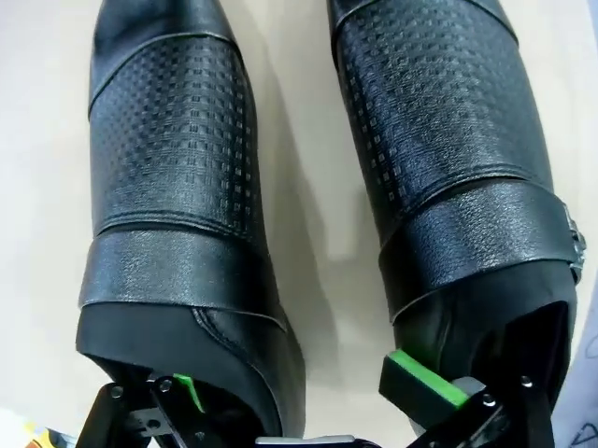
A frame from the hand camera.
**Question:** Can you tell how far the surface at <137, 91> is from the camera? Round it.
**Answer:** Depth: 11 cm.

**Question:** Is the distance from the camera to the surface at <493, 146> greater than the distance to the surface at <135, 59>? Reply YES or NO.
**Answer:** NO

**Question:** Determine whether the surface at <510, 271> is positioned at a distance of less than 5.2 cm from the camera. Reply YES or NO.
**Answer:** NO

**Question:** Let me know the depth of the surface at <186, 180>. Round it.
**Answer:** Roughly 11 cm from the viewpoint.

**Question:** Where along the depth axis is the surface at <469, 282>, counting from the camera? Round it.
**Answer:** The surface at <469, 282> sits about 8 cm away.

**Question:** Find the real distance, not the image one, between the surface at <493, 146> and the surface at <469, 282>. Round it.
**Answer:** ~4 cm

